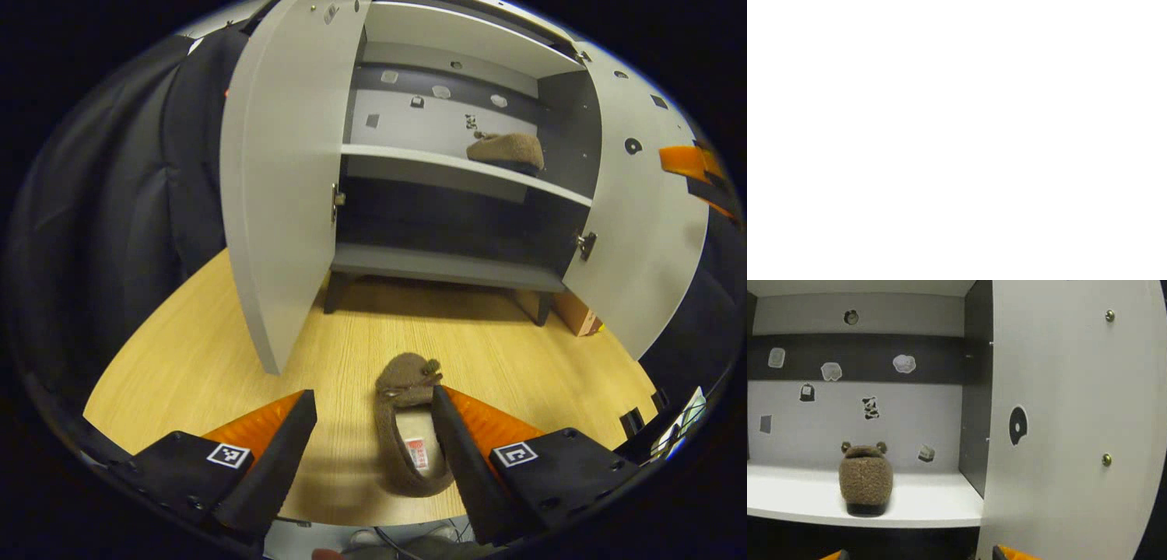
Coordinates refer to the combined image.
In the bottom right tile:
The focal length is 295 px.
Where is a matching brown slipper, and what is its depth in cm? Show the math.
Pixel: (865, 481)
Edge pixels: (838, 480), (893, 478)
Span in pixels = √((893 - 838)² + (480 - 478)²) = 55 px
Actual span ≈ 7.7 cm
Distance = focal length · actual span / span in pixels = 295 · 7.7 / 55 = 41.3 cm
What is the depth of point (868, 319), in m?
0.651
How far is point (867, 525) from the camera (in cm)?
39.2
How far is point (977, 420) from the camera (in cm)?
53.9
